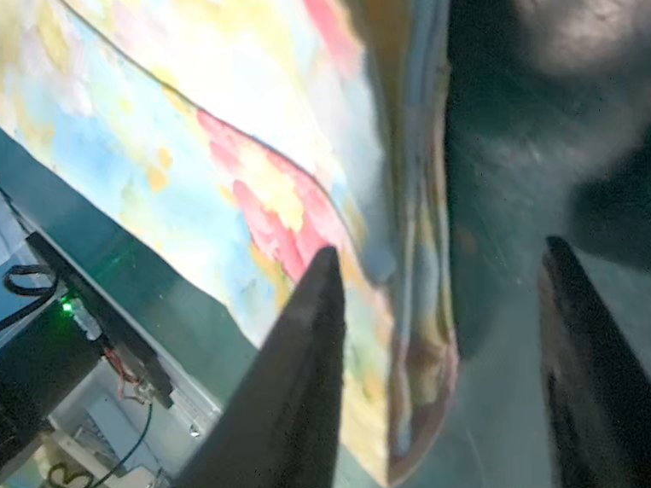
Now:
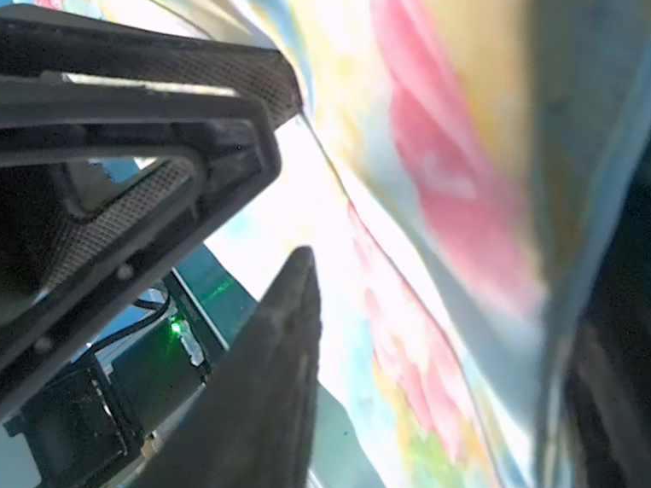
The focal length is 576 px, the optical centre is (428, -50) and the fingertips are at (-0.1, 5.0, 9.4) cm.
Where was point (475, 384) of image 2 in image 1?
[346, 208]
